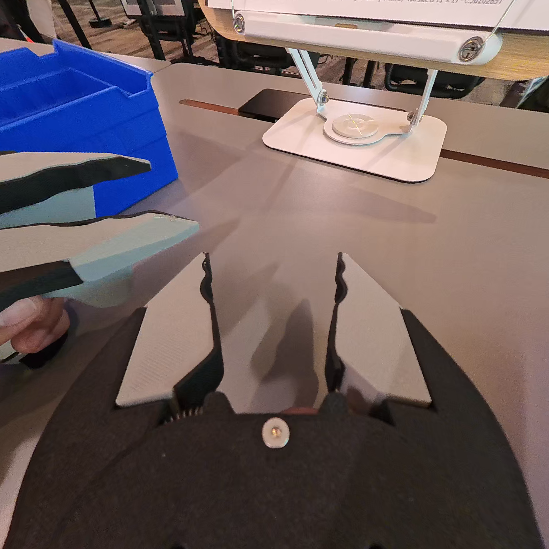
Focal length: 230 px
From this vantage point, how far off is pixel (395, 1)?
16.0 cm
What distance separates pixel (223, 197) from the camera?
26.6 cm
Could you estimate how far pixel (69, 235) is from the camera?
10.1 cm
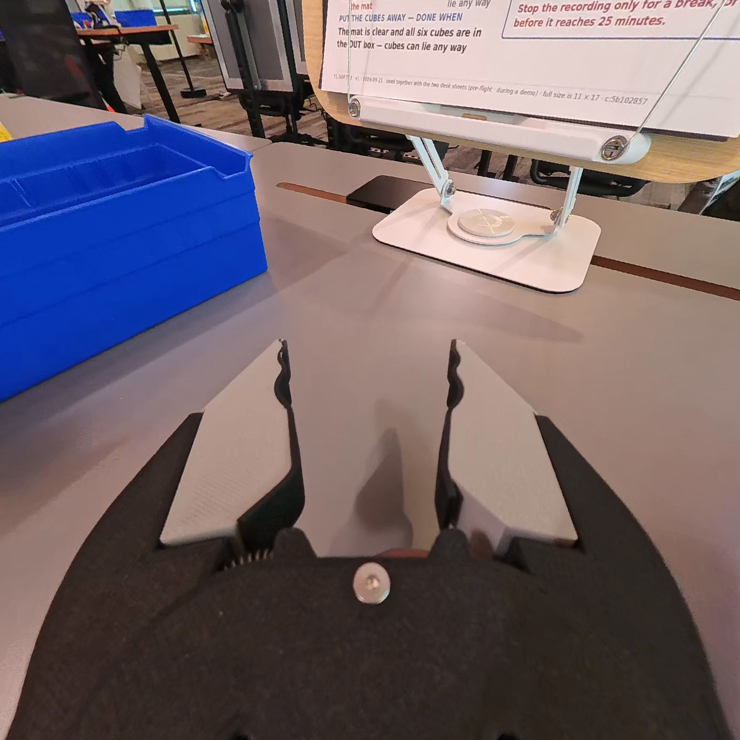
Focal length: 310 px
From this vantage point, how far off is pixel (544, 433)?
8.4 cm
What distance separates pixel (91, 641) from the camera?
4.7 cm
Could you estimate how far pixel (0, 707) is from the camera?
12.5 cm
